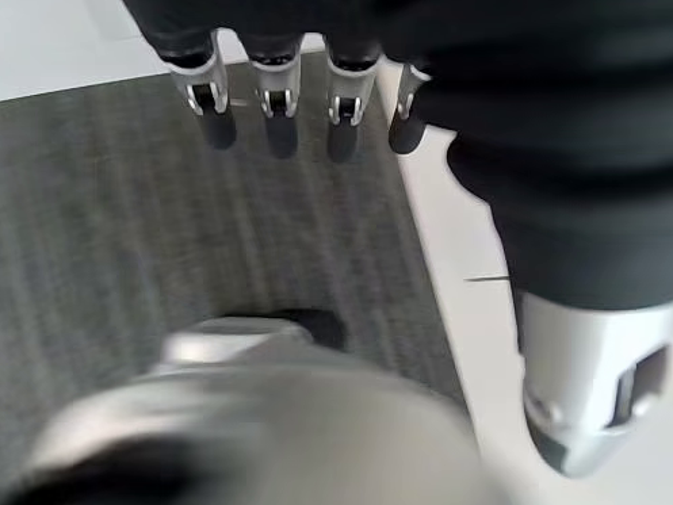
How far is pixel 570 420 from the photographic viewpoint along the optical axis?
0.086 metres

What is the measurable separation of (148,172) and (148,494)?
0.592 metres

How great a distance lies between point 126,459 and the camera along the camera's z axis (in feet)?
0.317

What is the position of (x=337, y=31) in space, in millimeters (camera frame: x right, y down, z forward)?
(0, -42, 81)

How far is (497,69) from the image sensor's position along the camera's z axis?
0.189ft

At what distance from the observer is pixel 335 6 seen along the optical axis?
72 millimetres

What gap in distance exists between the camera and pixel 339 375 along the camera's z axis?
0.133 m

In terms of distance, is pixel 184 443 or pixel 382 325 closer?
pixel 184 443

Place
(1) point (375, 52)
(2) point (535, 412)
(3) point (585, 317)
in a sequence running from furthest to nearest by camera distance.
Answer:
(1) point (375, 52) > (2) point (535, 412) > (3) point (585, 317)

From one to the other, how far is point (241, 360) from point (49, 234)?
21.65 inches

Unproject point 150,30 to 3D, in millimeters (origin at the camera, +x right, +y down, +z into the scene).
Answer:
(-42, -50, 97)

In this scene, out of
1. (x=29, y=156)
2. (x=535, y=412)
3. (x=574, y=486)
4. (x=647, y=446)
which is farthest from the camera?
(x=29, y=156)

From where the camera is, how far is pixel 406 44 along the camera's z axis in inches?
2.57

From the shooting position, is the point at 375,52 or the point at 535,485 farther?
the point at 535,485

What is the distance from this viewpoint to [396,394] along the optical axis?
0.440 ft

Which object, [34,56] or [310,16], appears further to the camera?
[34,56]

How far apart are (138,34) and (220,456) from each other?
1.944 feet

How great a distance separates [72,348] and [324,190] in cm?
40.9

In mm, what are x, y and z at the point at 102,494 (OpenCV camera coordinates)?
(-49, 51, 90)

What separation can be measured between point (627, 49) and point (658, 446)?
389 mm

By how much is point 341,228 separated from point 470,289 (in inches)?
8.19

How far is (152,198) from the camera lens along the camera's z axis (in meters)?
0.609

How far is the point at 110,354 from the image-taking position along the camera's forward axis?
582 mm
